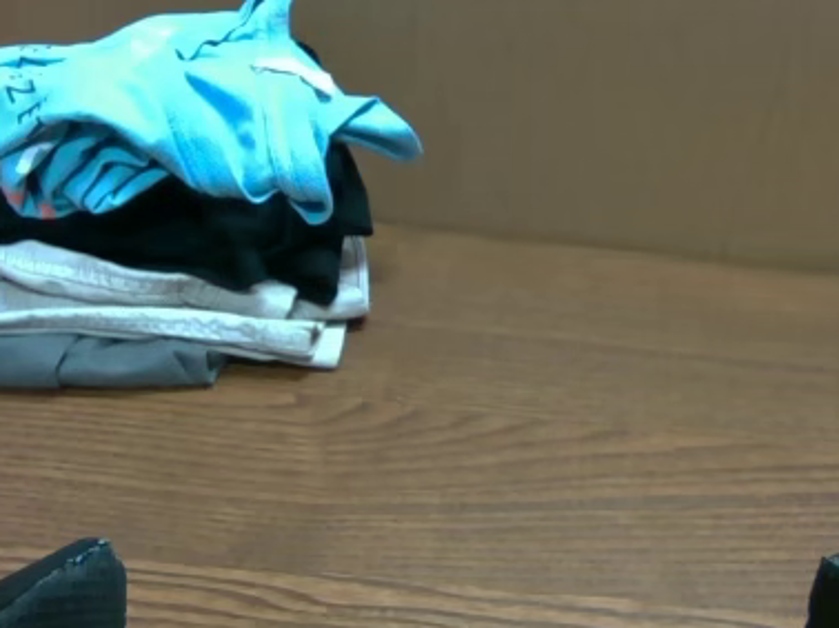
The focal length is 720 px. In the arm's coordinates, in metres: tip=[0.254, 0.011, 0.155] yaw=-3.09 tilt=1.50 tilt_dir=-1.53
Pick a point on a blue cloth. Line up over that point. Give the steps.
Blue cloth: pixel (194, 98)
Spot straight below the gripper: below the picture
Error right in the picture ~ -0.141 m
Error up in the picture ~ 0.318 m
Picture right, in the arm's axes = (cos(yaw), sin(yaw)) = (cos(-3.09), sin(-3.09)) = (-0.999, -0.052)
Picture up, in the arm's axes = (-sin(yaw), cos(yaw)) = (0.052, -0.999)
Move = error right * picture right + error up * picture up = -0.141 * (-0.999, -0.052) + 0.318 * (0.052, -0.999) = (0.157, -0.310) m
Target = tip + move = (0.254, 0.011) + (0.157, -0.310) = (0.411, -0.299) m
Distance to move = sqrt(0.157**2 + (-0.310)**2) = 0.347 m
Lined up before the move (within 0.02 m)? 0.347 >= 0.02, so no
